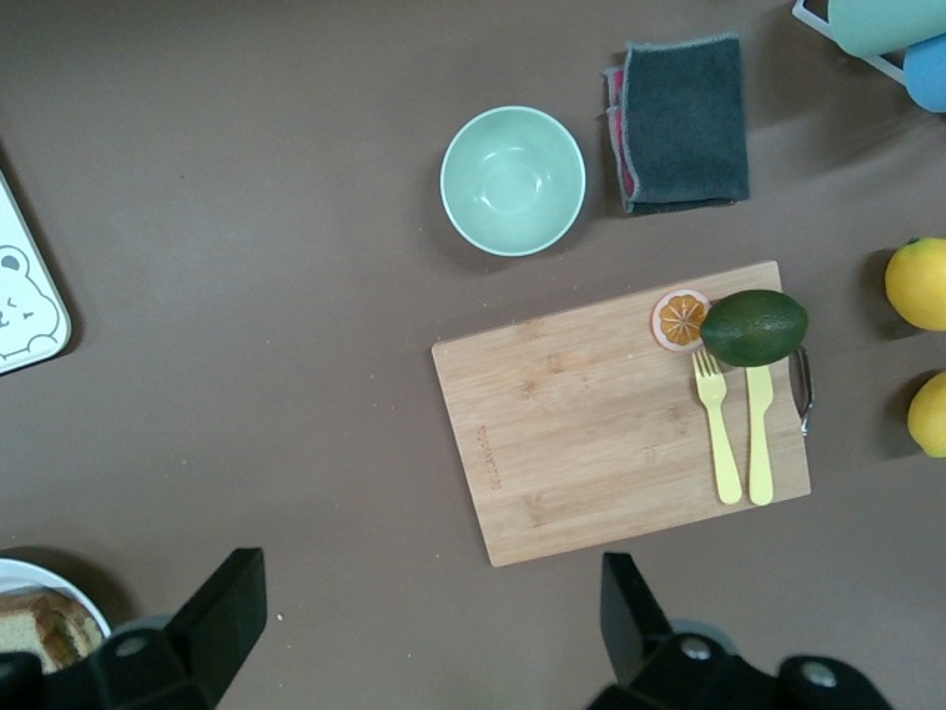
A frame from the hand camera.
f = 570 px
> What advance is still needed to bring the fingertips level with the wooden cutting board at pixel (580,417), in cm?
Approx. 38.4 cm.
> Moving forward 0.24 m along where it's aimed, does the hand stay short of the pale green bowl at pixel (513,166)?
Yes.
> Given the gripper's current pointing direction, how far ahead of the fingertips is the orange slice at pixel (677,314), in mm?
Estimated 370 mm.
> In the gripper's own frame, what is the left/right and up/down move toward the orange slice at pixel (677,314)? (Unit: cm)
In the tool frame, pointing the fingers straight at the orange slice at pixel (677,314) calls for a shift of 20.0 cm to the right and 5.7 cm up.
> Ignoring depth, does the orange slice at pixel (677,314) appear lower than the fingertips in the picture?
No.
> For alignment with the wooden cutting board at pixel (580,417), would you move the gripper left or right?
For the wooden cutting board at pixel (580,417), it's right.
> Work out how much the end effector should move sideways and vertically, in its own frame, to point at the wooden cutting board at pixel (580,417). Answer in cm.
The sideways and vertical offset from the gripper's axis to the wooden cutting board at pixel (580,417) is 11.4 cm to the right and 4.3 cm down.
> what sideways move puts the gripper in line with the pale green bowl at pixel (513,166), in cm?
Maybe 4.7 cm to the right.
